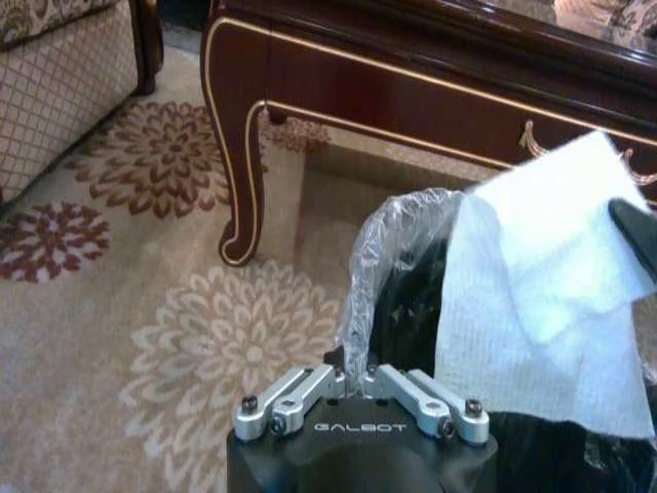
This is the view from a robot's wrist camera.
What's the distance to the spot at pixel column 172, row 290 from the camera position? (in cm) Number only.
71
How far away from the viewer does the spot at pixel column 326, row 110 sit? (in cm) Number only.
63
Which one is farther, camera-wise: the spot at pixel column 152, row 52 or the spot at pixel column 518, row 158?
spot at pixel column 152, row 52
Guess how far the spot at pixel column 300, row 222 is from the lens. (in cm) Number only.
96
